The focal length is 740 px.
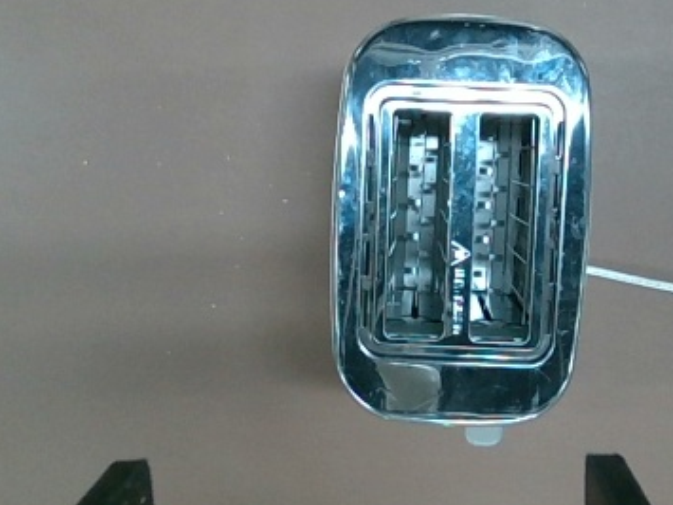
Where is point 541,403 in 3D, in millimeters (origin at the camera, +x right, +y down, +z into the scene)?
(125, 92, 444)

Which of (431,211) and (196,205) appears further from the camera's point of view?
(196,205)

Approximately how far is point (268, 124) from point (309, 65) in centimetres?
6.0

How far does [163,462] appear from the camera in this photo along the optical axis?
67.2 cm

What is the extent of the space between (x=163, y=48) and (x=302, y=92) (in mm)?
121

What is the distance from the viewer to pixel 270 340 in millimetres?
644

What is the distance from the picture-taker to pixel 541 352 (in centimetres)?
43.9

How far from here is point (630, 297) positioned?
0.60 m

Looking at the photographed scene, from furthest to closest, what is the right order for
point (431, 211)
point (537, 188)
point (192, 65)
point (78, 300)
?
point (78, 300) → point (192, 65) → point (431, 211) → point (537, 188)

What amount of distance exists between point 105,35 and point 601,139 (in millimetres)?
423

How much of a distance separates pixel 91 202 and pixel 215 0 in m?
0.20

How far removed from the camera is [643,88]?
57.5 cm

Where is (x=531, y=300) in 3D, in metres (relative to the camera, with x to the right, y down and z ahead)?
(0.119, 0.029, 0.439)

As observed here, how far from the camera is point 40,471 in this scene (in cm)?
68.7

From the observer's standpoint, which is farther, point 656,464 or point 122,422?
point 122,422

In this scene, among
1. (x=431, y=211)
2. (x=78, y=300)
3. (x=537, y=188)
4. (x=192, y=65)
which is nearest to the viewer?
(x=537, y=188)

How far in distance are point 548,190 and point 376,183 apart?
10.2 centimetres

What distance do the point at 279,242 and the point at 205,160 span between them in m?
0.09

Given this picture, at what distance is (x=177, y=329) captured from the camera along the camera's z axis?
65.2 cm

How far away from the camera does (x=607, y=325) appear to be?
1.991ft

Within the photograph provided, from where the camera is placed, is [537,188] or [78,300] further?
[78,300]

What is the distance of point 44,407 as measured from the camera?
2.223 ft

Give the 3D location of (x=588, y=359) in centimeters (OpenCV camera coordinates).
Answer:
(21.5, 9.1, 61.3)
